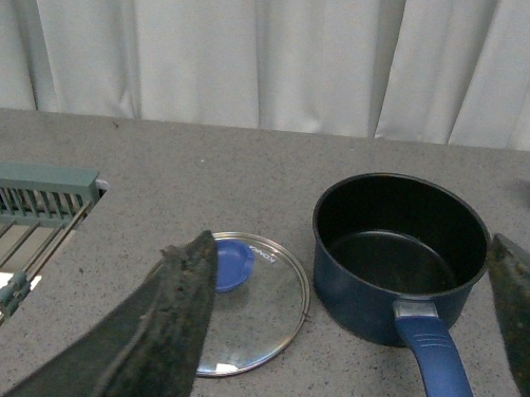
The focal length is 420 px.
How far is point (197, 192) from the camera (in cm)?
56.6
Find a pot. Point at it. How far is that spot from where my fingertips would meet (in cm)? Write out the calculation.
Where the fingertips would meet: pixel (352, 246), depth ≈ 10.2 cm
Pot: pixel (402, 246), depth ≈ 49.1 cm
Forward = object depth − fingertip depth = 49.1 − 10.2 = 38.9 cm
Right of the fingertips ≈ 9.8 cm
Down from the fingertips ≈ 7.1 cm
Straight-line distance = √(forward² + right² + down²) = √(38.9² + 9.8² + 7.1²) = 40.7 cm
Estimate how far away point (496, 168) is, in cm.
66.6
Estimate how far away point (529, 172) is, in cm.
66.0
